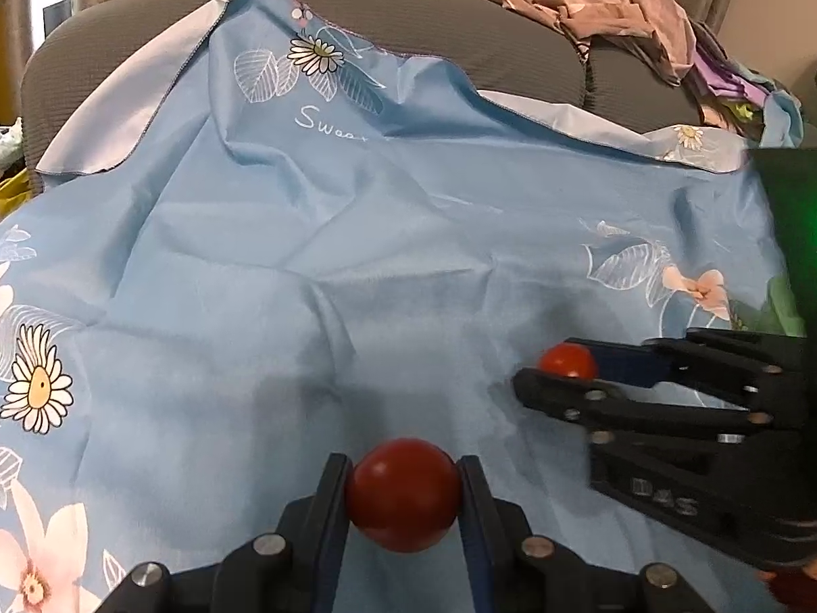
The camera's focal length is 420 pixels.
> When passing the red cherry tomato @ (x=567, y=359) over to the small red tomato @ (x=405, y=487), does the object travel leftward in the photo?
Yes.
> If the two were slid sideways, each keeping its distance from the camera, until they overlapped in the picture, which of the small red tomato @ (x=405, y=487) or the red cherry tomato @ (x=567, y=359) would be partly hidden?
The red cherry tomato.
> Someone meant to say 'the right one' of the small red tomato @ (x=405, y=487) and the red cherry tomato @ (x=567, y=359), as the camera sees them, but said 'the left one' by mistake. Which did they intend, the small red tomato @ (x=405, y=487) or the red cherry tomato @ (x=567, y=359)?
The red cherry tomato.
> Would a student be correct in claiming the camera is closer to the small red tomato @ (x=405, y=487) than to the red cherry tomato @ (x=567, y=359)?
Yes.
